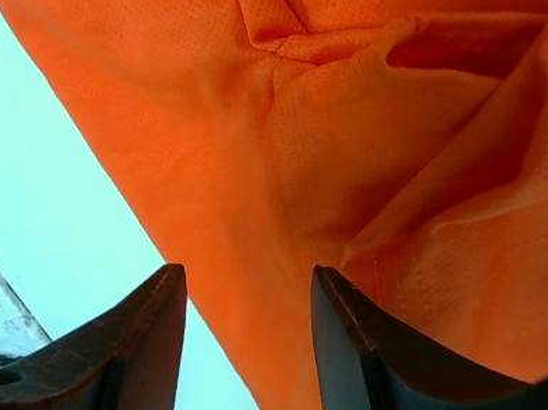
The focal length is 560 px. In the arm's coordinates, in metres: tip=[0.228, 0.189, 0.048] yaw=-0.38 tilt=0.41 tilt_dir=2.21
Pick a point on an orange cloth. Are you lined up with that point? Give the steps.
Orange cloth: pixel (417, 78)
Going straight down, the gripper lands at: (283, 205)
Offset right in the picture ≈ 0.034 m
Offset up in the picture ≈ 0.051 m
Picture right, in the arm's axes = (cos(yaw), sin(yaw)) = (cos(-0.38), sin(-0.38)) = (0.929, -0.371)
Picture up, in the arm's axes = (-sin(yaw), cos(yaw)) = (0.371, 0.929)
Move = offset right * picture right + offset up * picture up = 0.034 * (0.929, -0.371) + 0.051 * (0.371, 0.929) = (0.051, 0.035) m
Goal = tip + move = (0.228, 0.189) + (0.051, 0.035) = (0.279, 0.224) m
Length of the move = sqrt(0.051^2 + 0.035^2) = 0.062 m
Lined up (within 0.02 m)? 0.062 >= 0.02, so no
